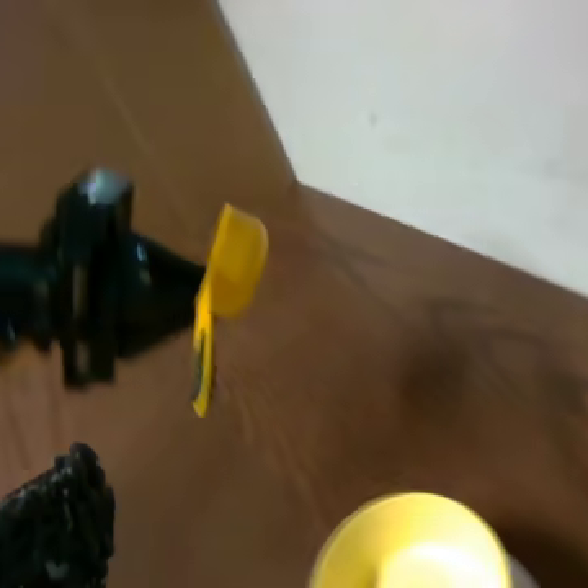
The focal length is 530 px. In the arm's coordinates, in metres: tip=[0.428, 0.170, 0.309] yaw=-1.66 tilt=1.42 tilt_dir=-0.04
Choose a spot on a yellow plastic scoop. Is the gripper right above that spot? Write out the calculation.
Yellow plastic scoop: pixel (236, 263)
Where the gripper would land: below the picture
Error right in the picture ≈ -0.081 m
Error up in the picture ≈ 0.189 m
Picture right, in the arm's axes = (cos(yaw), sin(yaw)) = (cos(-1.66), sin(-1.66)) = (-0.089, -0.996)
Picture up, in the arm's axes = (-sin(yaw), cos(yaw)) = (0.996, -0.089)
Move = error right · picture right + error up · picture up = -0.081 · (-0.089, -0.996) + 0.189 · (0.996, -0.089) = (0.195, 0.064) m
Target = tip + move = (0.428, 0.170) + (0.195, 0.064) = (0.623, 0.234) m
Distance to move = √(0.195² + 0.064²) = 0.205 m
Lined up (within 0.02 m)? 0.205 ≥ 0.02, so no
